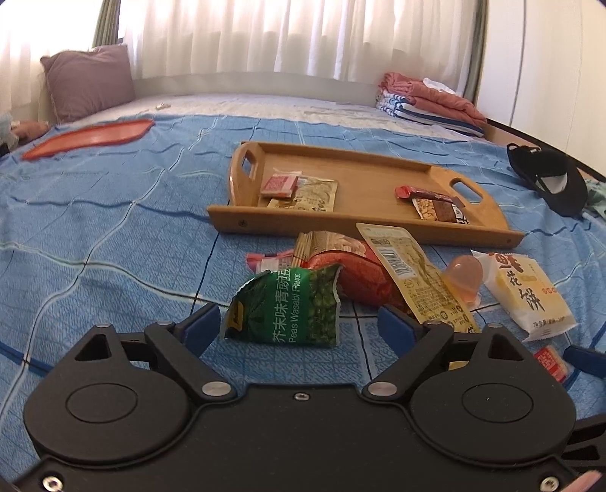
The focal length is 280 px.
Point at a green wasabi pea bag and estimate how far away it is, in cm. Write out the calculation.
Position in the image: (288, 307)
Edge pixels: (231, 301), (337, 305)
Size in pixels = √((337 - 231)² + (305 - 301)²) = 106 px
Real size ≈ 5.8 cm
Depth = focal length · real size / size in pixels = 280 · 5.8 / 106 = 15.3 cm
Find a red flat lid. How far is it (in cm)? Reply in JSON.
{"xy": [91, 136], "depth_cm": 54.4}
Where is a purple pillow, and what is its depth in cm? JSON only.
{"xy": [87, 81], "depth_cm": 89.0}
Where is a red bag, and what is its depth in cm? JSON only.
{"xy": [360, 276], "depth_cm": 17.7}
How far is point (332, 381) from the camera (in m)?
0.137
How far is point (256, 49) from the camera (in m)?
1.322
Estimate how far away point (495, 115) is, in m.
1.186
